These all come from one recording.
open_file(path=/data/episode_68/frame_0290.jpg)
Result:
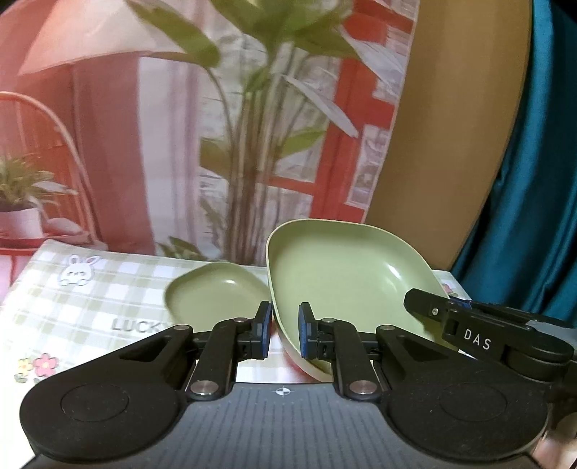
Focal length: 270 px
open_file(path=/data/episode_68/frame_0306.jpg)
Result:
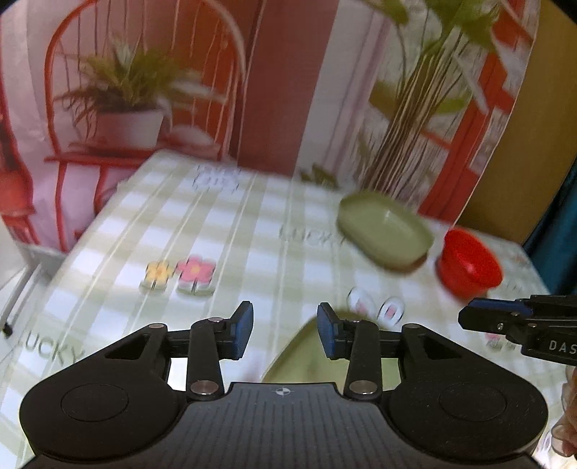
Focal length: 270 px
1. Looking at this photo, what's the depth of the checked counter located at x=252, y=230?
~32.5 cm
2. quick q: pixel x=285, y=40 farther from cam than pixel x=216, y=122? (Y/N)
N
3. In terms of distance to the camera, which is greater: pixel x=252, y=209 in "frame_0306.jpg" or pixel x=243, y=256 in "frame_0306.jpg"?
pixel x=252, y=209 in "frame_0306.jpg"
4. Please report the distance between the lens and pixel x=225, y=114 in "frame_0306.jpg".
~40.3 cm
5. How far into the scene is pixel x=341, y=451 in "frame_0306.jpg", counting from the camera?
~3.9 cm
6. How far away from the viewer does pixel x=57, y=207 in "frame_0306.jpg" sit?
~44.4 cm
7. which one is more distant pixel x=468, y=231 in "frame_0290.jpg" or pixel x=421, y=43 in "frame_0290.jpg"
pixel x=468, y=231 in "frame_0290.jpg"
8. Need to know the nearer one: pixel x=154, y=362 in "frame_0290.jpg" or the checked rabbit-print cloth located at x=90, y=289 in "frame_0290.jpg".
pixel x=154, y=362 in "frame_0290.jpg"
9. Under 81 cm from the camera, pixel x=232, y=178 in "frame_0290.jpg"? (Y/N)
Y
